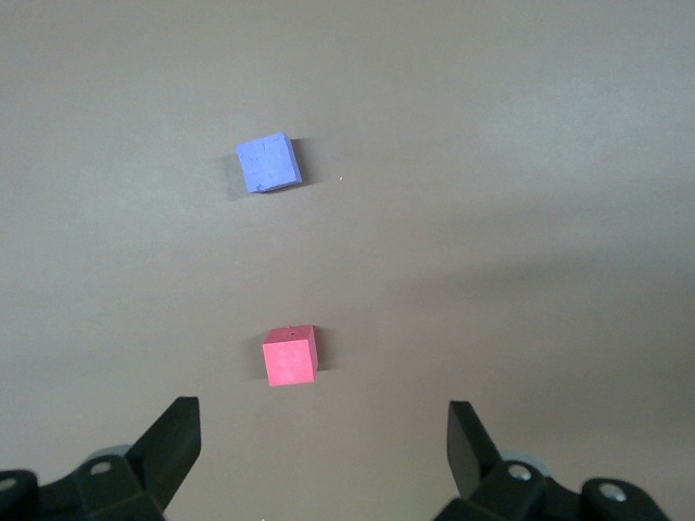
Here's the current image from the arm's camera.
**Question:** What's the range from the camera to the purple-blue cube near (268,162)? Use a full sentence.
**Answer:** From the viewpoint of this photo, the purple-blue cube near (268,162) is 0.50 m away.

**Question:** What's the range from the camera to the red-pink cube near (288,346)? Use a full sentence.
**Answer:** From the viewpoint of this photo, the red-pink cube near (288,346) is 0.54 m away.

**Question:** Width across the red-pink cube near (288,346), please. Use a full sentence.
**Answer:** For the red-pink cube near (288,346), the width is 0.06 m.

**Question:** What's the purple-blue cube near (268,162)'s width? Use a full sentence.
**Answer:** The true width of the purple-blue cube near (268,162) is 0.07 m.

